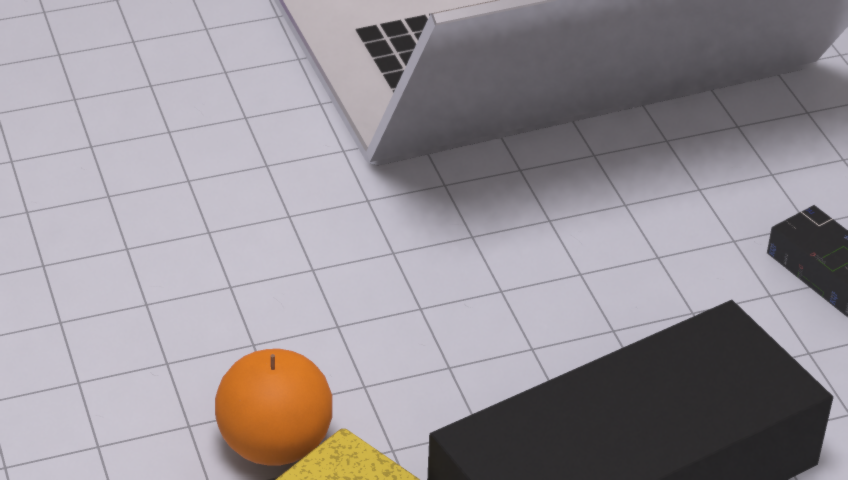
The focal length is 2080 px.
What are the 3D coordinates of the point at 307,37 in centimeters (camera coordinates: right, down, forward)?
(-8.3, -14.5, 148.6)

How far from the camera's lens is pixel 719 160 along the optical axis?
4.643 ft

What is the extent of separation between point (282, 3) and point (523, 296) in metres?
0.339

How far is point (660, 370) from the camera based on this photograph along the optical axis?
1.181 m

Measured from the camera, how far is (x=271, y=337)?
50.19 inches

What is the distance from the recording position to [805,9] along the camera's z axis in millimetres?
1376

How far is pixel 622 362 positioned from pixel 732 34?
0.297m

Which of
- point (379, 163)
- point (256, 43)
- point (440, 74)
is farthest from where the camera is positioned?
point (256, 43)

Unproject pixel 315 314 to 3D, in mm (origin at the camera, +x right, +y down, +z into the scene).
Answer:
(-68, 46, 1291)

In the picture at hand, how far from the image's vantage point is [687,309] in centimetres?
130.4

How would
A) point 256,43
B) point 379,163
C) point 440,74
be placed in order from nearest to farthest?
point 440,74
point 379,163
point 256,43

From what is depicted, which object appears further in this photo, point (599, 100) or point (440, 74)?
point (599, 100)

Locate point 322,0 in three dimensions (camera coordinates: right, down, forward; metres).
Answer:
(-0.074, -0.175, 1.520)

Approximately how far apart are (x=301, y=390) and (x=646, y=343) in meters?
0.201

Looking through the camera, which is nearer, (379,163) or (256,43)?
(379,163)

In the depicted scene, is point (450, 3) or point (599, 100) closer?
point (599, 100)

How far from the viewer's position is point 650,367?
46.54 inches

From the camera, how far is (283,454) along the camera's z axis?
3.829 feet

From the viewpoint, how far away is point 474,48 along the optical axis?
1253 millimetres

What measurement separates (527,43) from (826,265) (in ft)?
0.771

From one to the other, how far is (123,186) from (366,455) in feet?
1.023

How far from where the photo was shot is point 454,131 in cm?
138.7

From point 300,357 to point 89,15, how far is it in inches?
17.44
